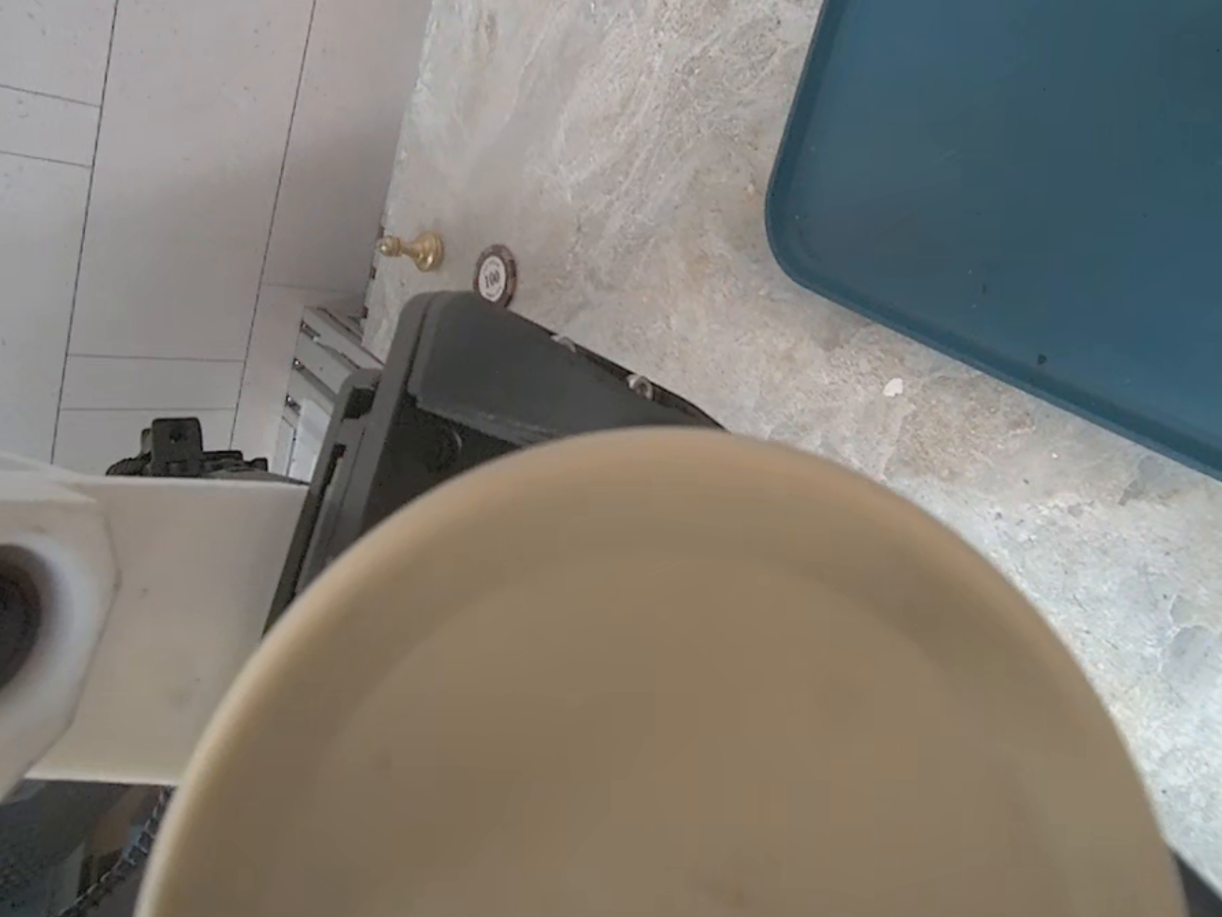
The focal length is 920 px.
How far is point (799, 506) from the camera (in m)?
0.07
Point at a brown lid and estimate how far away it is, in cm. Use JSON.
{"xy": [666, 797], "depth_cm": 7.0}
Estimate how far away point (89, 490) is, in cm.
14.7
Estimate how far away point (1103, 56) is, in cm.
32.5
